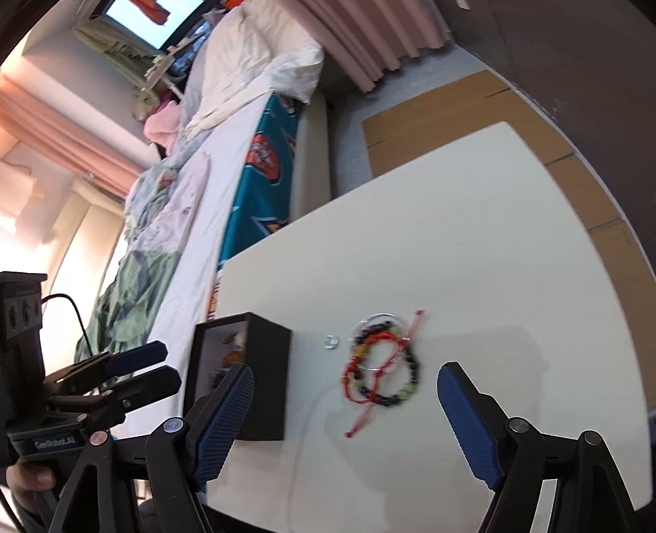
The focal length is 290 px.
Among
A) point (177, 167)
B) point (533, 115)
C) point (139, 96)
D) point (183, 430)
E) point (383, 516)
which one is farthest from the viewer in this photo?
point (139, 96)

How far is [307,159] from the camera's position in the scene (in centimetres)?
88.2

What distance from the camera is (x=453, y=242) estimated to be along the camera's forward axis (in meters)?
0.223

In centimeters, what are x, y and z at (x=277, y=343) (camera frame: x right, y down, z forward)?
(-4.9, 7.4, 27.0)

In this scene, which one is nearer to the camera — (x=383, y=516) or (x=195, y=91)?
(x=383, y=516)

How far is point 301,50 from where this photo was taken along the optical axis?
3.477 feet

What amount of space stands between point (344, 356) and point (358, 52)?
145.8cm

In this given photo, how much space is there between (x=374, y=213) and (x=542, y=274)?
0.178 metres

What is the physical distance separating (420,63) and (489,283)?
1.620 m

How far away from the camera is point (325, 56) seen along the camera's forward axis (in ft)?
3.679

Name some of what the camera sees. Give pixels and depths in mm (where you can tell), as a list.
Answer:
- bracelets [381,367]
- box [265,367]: 248 mm

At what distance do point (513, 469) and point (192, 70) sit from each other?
204.4 cm

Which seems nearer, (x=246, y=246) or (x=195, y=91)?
(x=246, y=246)

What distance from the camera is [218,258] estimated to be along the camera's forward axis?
0.479 m

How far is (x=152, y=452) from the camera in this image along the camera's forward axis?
5.5cm

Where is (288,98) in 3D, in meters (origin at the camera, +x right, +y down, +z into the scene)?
(-0.163, -0.661, 0.983)

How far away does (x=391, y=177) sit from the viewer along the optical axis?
303 mm

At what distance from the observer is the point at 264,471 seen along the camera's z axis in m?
0.226
